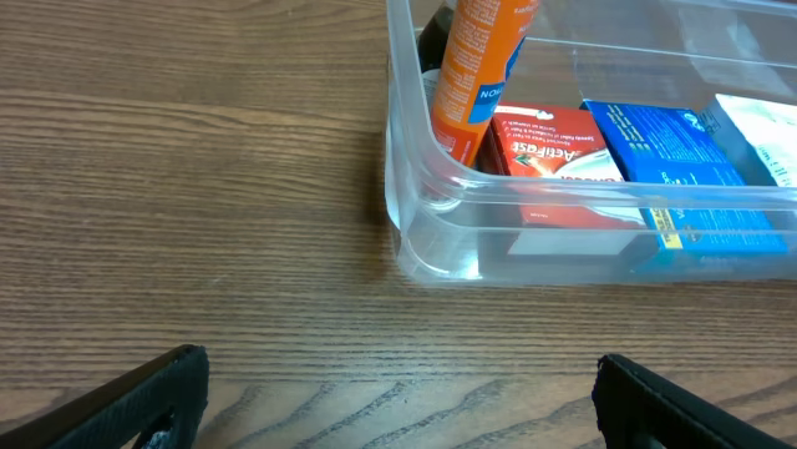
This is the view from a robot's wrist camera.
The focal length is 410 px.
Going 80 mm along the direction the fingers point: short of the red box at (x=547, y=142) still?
yes
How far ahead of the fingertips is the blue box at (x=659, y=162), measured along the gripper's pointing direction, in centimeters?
approximately 15.1 cm
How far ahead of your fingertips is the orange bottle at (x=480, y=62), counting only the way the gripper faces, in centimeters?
approximately 9.9 cm
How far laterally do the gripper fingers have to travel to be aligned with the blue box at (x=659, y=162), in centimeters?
right: 14.8 cm
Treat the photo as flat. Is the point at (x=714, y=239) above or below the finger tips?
above
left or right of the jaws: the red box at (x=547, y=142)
right
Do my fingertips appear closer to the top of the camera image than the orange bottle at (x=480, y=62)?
no
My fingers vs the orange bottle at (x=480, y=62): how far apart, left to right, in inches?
right: 1.3 in
